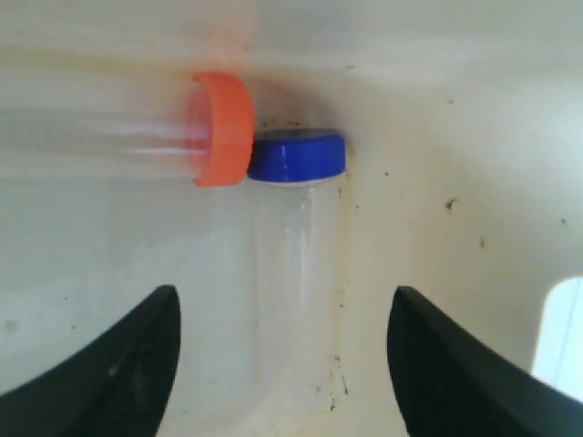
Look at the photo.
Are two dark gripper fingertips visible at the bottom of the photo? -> Yes, two dark fingertips are visible at the bottom.
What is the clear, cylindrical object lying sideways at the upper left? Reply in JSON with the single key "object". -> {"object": "capped tube"}
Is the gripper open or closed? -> The gripper is open.
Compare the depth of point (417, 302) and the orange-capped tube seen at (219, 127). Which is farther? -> the orange-capped tube seen at (219, 127)
